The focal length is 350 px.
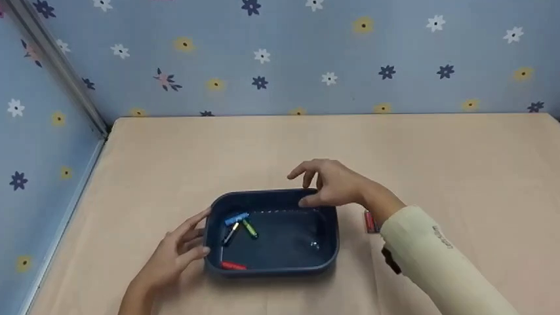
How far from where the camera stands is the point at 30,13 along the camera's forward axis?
2.301ft

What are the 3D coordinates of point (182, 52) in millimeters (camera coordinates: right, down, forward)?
(-214, -232, 783)

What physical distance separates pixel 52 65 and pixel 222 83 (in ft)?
1.184

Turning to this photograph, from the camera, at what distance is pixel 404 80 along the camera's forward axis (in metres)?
0.797

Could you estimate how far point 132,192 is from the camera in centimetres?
77.6

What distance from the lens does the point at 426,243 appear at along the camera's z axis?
42.6 cm

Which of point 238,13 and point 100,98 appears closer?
point 238,13

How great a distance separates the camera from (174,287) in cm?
64.4

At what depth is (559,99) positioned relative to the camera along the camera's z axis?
809 mm

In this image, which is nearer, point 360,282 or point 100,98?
point 360,282

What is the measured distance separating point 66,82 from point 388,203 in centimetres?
74.8

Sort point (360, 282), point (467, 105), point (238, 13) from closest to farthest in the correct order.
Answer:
point (360, 282) → point (238, 13) → point (467, 105)

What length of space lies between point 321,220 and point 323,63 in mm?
352

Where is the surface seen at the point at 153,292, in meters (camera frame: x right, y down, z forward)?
(-0.206, 0.221, 0.569)

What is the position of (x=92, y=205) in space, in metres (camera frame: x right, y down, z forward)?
(-0.403, 0.105, 0.764)

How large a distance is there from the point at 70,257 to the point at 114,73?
0.417 meters

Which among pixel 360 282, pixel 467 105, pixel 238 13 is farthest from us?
pixel 467 105

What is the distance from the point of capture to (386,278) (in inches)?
24.32

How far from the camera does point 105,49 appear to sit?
2.564 feet

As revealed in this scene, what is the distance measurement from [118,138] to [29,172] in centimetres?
20.1

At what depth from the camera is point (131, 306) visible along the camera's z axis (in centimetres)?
53.9

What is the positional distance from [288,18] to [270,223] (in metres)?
0.420
